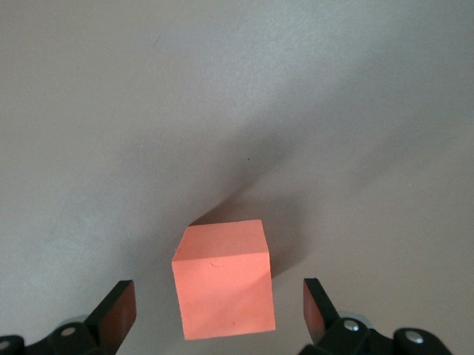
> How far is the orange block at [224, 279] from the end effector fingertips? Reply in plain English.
The gap between the jaw tips and the orange block at [224, 279] is about 0.003m.
